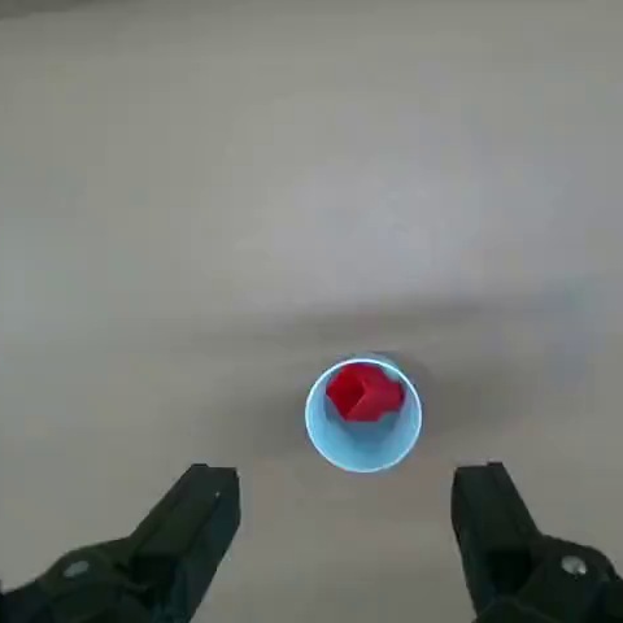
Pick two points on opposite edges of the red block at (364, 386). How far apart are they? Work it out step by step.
Actual size ≈ 4.1 cm
Opposite edges: (364, 364), (364, 421)
Apparent size = 421 − 364 = 57 px
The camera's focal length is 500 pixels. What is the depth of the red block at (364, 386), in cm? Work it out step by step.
Depth = focal length × actual size ÷ apparent size = 500 × 4.1 ÷ 57 = 36.0 cm
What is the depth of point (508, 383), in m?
0.411
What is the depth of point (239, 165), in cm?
39.6
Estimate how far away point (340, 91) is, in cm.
39.0
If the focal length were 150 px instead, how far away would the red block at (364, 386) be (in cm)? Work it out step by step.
Depth = focal length × actual size ÷ apparent size = 150 × 4.1 ÷ 57 = 10.8 cm
